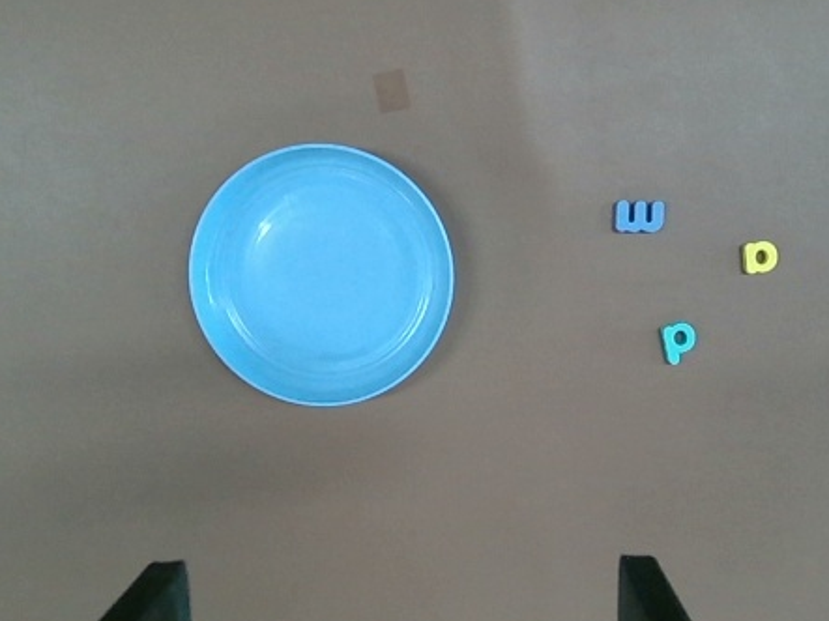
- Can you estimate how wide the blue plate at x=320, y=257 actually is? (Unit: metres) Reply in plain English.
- My estimate is 0.198 m.
